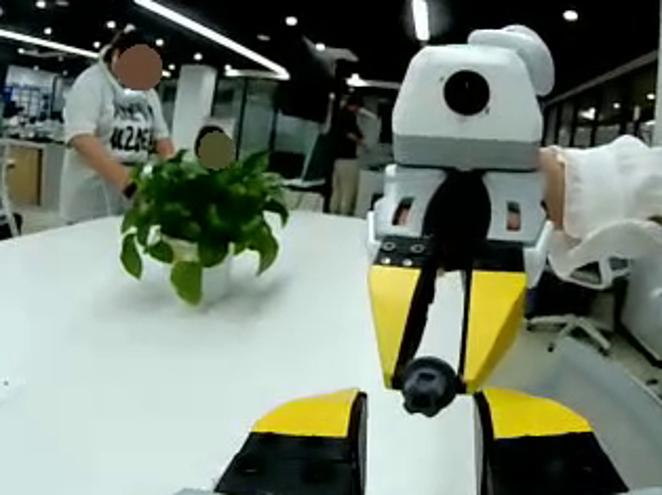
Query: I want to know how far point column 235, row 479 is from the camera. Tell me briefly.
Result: About 7.6 centimetres from the camera.
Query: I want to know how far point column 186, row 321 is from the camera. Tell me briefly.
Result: About 77.2 centimetres from the camera.
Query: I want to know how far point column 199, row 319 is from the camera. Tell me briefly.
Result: About 78.9 centimetres from the camera.
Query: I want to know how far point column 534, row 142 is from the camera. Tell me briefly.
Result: About 20.3 centimetres from the camera.
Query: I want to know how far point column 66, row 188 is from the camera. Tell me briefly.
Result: About 149.5 centimetres from the camera.
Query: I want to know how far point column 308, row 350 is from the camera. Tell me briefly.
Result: About 72.7 centimetres from the camera.
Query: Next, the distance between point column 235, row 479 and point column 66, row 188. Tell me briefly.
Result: Just about 176.3 centimetres.
